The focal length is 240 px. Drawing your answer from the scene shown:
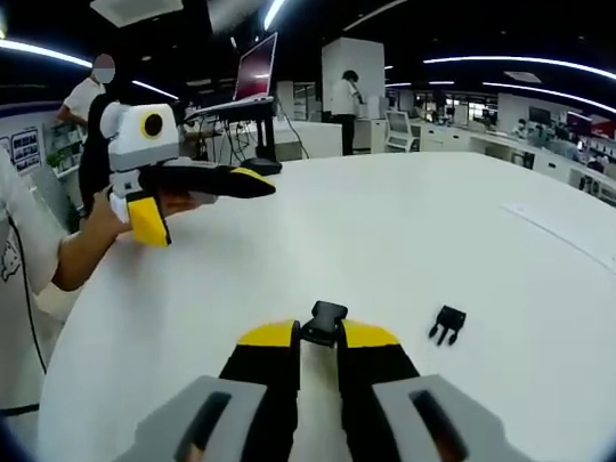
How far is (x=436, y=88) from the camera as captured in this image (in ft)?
14.57

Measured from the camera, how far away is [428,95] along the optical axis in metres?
4.62

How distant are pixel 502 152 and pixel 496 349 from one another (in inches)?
118.17

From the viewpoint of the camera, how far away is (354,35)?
365.9 cm

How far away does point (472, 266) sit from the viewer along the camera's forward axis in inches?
8.26

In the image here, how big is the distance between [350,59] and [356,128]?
1518 mm

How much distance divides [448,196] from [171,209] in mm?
444

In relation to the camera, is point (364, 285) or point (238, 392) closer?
point (238, 392)

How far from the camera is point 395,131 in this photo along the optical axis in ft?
9.80

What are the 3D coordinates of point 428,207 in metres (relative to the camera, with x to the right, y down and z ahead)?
(0.192, -0.037, 0.349)

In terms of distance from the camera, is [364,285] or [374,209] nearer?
[364,285]

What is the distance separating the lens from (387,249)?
0.818ft

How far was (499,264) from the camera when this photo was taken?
0.680 ft

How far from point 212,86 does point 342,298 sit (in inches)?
246.15

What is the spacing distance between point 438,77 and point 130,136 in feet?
20.95

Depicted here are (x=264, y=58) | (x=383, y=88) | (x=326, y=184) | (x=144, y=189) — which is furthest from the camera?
(x=383, y=88)

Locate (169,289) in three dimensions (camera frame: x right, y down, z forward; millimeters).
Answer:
(-124, 53, 185)

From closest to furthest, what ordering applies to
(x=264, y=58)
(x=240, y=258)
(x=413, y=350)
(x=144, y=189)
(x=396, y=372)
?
(x=396, y=372), (x=413, y=350), (x=144, y=189), (x=240, y=258), (x=264, y=58)

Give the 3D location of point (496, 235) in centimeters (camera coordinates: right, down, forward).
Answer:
(26.5, 1.0, 26.2)

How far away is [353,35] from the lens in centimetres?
365.9

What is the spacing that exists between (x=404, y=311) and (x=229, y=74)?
6.30 metres

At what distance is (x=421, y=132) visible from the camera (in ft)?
8.71

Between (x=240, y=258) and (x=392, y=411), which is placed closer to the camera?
(x=392, y=411)
